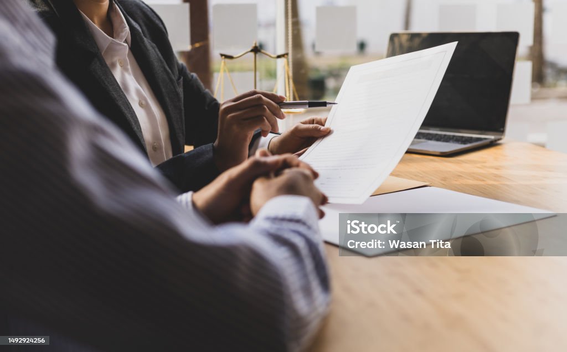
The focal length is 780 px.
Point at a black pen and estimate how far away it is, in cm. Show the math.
Pixel: (305, 104)
Endpoints: (278, 104), (336, 103)
Span in pixels = √((336 - 278)² + (104 - 103)²) = 58 px
True span ≈ 9.5 cm
Depth = focal length × true span / span in pixels = 780 × 9.5 / 58 = 127.8 cm
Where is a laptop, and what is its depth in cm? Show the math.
Pixel: (464, 89)
Endpoints: (454, 153), (473, 32)
Span in pixels = √((473 - 454)² + (153 - 32)²) = 122 px
True span ≈ 25.1 cm
Depth = focal length × true span / span in pixels = 780 × 25.1 / 122 = 160.5 cm
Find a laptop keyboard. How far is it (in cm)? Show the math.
Pixel: (449, 138)
Endpoints: (416, 135), (489, 139)
Span in pixels = √((489 - 416)² + (139 - 135)²) = 73 px
True span ≈ 15.1 cm
Depth = focal length × true span / span in pixels = 780 × 15.1 / 73 = 161.3 cm
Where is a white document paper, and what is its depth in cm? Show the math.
Pixel: (421, 206)
Endpoints: (326, 212), (552, 212)
Span in pixels = 552 - 326 = 226 px
True span ≈ 31.7 cm
Depth = focal length × true span / span in pixels = 780 × 31.7 / 226 = 109.4 cm
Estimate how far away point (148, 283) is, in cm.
74.9
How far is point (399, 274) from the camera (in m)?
0.920
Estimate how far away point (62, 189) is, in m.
0.739
